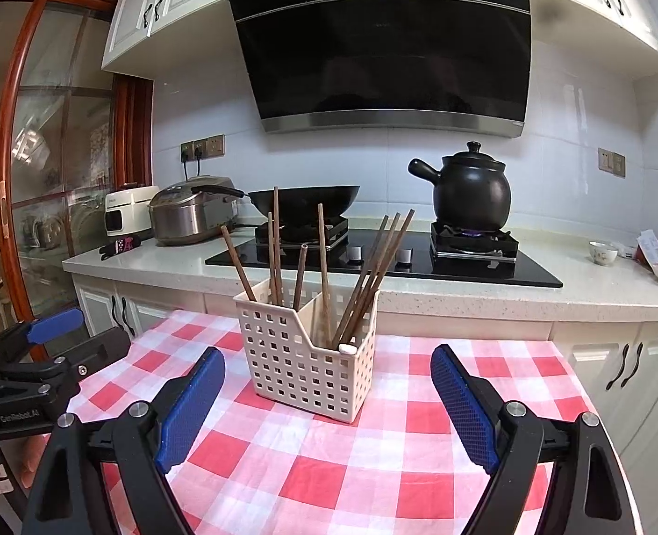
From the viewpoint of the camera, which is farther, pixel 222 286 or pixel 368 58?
pixel 368 58

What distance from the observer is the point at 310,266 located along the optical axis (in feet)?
1.942

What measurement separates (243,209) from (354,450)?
1.070 metres

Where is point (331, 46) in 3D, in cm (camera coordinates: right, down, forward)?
(0.7, -66.2, 68.2)

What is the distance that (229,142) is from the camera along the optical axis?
1.096 meters

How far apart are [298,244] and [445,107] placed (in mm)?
623

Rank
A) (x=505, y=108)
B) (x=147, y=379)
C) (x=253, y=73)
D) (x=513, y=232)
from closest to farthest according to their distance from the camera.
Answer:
(x=147, y=379)
(x=505, y=108)
(x=253, y=73)
(x=513, y=232)

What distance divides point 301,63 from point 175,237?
0.689 meters

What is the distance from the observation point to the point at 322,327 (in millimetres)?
359

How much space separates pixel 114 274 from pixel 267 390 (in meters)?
0.646

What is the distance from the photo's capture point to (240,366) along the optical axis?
424 millimetres

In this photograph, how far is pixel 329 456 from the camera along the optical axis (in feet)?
0.860

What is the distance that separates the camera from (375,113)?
832mm

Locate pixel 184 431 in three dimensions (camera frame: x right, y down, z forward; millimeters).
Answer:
(-48, 54, 75)

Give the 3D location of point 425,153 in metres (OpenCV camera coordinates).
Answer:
(0.341, -0.404, 0.922)

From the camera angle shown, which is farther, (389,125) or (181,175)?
(181,175)

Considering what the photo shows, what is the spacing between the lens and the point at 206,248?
812mm

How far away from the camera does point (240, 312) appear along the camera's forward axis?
1.040ft

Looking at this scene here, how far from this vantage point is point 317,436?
29.2cm

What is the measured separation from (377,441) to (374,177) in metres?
0.890

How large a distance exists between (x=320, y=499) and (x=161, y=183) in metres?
1.484

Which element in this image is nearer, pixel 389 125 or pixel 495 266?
pixel 495 266

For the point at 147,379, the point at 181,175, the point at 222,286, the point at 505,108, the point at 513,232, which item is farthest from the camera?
the point at 181,175
